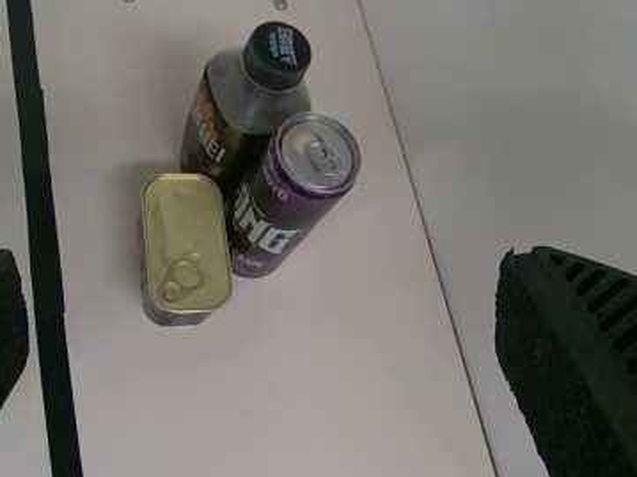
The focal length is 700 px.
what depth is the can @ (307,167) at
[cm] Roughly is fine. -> 41 centimeters
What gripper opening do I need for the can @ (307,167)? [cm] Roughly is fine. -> 5 centimeters
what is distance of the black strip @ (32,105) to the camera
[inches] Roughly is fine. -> 21 inches
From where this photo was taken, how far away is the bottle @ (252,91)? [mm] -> 433 millimeters
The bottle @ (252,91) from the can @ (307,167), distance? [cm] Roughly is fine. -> 6 centimeters
